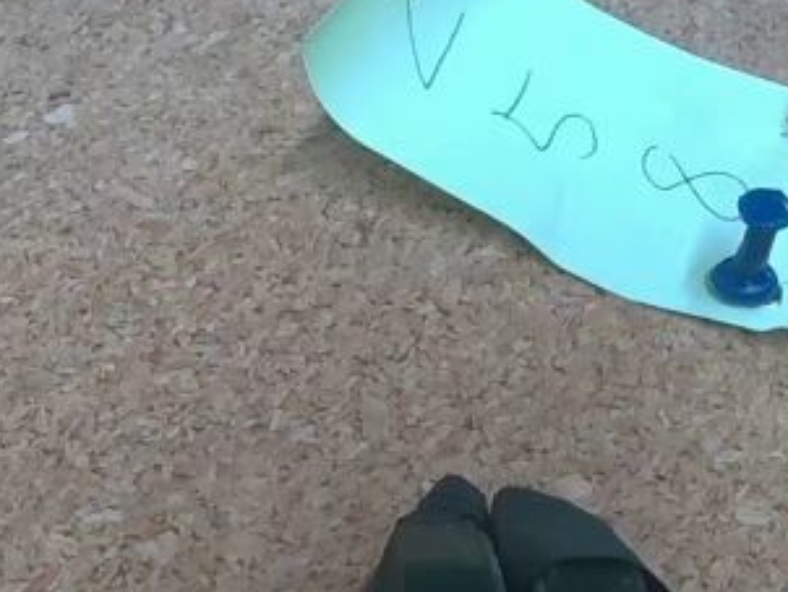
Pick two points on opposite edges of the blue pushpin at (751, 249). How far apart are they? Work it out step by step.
Physical span ≈ 1.5 cm
Opposite edges: (740, 306), (764, 188)
Apparent span = √((764 - 740)² + (306 - 188)²) = 120 px
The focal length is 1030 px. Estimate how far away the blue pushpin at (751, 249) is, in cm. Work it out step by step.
Distance = focal length · physical span / apparent span = 1030 · 1.5 / 120 = 12.9 cm
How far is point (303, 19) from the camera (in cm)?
15.6
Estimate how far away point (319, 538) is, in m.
0.106
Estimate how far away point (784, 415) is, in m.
0.120
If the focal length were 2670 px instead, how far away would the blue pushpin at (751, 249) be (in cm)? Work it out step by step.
Distance = focal length · physical span / apparent span = 2670 · 1.5 / 120 = 33.4 cm
